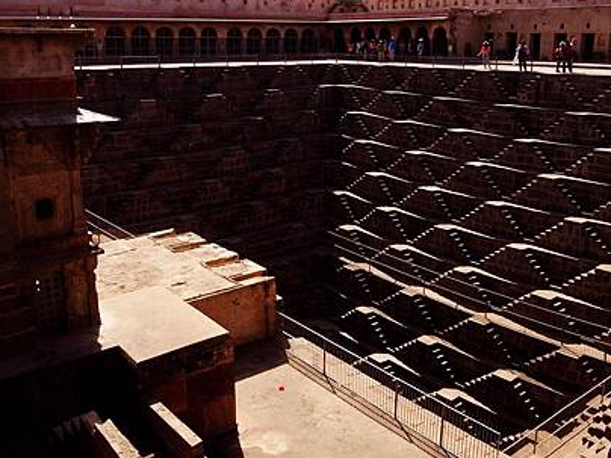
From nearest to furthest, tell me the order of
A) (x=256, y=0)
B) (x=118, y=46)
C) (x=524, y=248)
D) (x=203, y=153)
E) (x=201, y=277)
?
(x=201, y=277) → (x=524, y=248) → (x=203, y=153) → (x=118, y=46) → (x=256, y=0)

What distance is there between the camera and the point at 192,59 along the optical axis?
71.6 ft

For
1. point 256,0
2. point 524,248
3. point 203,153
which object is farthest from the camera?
point 256,0

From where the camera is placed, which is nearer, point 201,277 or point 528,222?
point 201,277

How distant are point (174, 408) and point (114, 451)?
1536 mm

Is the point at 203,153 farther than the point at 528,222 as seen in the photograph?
Yes

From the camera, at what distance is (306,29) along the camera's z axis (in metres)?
31.0

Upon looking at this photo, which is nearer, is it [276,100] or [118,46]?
[276,100]

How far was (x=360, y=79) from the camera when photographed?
70.7ft

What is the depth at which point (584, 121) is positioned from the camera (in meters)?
15.0

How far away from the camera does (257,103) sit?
68.1ft

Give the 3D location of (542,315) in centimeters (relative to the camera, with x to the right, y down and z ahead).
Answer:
(490, 179, 1373)

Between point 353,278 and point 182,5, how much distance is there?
16.2 m

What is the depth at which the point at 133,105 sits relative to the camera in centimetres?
1848

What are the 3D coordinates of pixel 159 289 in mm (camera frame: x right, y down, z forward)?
(-2287, 947, 10719)

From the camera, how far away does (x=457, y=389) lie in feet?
47.1

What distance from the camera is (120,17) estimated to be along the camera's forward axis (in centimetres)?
2486

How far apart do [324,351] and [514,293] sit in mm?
5761

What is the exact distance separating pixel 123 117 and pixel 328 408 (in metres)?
11.4

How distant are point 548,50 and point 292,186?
9.92 metres

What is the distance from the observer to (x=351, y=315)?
17.1 m

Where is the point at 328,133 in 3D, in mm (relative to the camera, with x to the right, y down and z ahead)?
(761, -3080, 21599)

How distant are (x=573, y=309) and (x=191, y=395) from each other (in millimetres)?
8231
